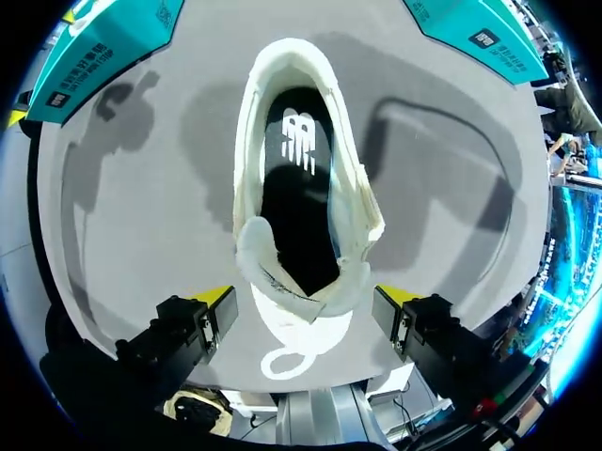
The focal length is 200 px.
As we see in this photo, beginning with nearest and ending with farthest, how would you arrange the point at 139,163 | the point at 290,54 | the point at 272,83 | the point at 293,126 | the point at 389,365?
1. the point at 290,54
2. the point at 272,83
3. the point at 293,126
4. the point at 139,163
5. the point at 389,365

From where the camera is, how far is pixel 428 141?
0.212 m

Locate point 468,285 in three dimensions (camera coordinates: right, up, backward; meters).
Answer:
(0.301, -0.127, -0.259)

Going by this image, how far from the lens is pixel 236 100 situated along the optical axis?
0.614ft

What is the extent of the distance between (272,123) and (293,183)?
2.25 inches

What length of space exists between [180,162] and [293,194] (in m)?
0.144

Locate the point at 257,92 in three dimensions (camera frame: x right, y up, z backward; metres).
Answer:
(-0.030, 0.078, -0.106)

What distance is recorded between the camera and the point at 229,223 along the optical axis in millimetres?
210

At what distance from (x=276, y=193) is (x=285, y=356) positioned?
24.4 centimetres

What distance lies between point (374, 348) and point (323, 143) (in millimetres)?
309

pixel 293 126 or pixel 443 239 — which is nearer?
pixel 293 126

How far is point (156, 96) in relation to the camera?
17.2 centimetres

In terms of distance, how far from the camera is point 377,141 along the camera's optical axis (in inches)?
8.18

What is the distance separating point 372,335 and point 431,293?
0.371 feet

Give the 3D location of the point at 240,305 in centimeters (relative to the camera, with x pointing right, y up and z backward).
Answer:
(-8.3, -11.4, -22.7)

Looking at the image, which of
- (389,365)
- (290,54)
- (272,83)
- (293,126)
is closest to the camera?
(290,54)

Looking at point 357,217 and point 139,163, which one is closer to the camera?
point 357,217

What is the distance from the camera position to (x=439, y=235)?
0.770ft

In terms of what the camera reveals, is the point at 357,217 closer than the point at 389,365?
Yes

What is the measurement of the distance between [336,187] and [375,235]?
6.5cm

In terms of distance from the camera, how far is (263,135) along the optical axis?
0.525ft

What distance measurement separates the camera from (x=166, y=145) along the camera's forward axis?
0.187 metres

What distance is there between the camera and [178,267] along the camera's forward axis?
8.38 inches
